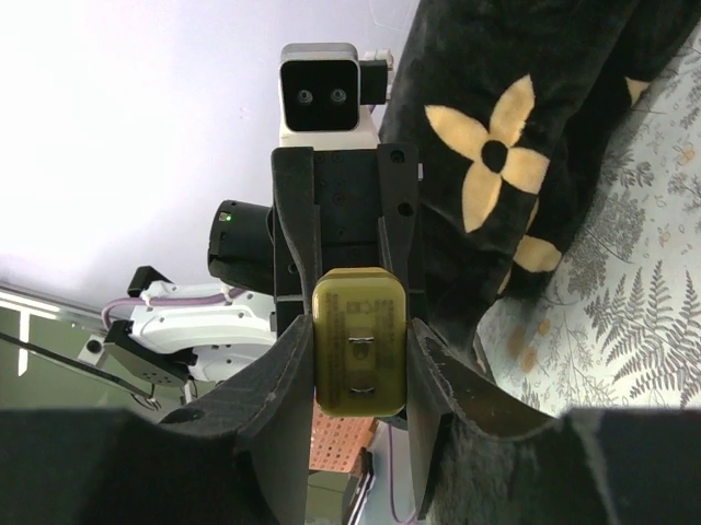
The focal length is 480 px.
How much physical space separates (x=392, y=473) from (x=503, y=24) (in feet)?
2.28

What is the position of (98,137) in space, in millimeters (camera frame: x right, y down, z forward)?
(-397, -197, 755)

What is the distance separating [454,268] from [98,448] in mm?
450

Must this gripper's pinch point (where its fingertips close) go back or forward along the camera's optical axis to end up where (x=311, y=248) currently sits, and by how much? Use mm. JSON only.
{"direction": "forward", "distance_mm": 61}

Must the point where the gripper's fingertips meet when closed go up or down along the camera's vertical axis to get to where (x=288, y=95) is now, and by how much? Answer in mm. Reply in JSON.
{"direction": "up", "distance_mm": 109}

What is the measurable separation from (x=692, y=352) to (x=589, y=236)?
17.2cm

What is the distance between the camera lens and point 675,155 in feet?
1.21

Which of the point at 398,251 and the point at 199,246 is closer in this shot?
the point at 398,251

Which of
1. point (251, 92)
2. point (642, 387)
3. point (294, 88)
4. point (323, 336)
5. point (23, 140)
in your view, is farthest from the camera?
point (23, 140)

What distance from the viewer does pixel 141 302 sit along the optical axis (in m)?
0.52

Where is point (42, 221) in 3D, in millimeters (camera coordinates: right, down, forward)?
(-529, -70, 823)

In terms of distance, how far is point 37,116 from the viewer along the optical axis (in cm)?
74.4

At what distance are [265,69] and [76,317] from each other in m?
0.57

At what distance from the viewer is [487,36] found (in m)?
0.42

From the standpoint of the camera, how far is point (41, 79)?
0.72 metres

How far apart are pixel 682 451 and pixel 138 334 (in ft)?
1.62

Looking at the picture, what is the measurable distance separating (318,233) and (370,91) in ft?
0.31

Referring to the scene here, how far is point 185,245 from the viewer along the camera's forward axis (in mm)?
833

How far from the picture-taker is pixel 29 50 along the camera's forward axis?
0.70 meters

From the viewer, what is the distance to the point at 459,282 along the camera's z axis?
461 mm

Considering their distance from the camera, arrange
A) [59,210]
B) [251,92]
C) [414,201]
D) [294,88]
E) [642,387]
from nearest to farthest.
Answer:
[414,201]
[294,88]
[642,387]
[251,92]
[59,210]

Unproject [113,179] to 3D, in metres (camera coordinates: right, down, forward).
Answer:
(-0.388, -0.135, 0.785)

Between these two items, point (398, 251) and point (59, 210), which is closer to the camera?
point (398, 251)

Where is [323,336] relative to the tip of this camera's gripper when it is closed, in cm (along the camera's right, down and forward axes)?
(-1.1, 0.1, -1.6)

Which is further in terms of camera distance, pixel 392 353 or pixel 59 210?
pixel 59 210

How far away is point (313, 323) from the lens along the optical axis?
13.3 cm

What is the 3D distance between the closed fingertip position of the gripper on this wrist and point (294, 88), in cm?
15.6
